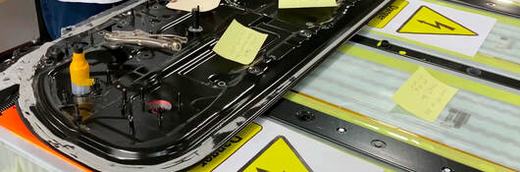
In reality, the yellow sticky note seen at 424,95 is 7 cm wide.
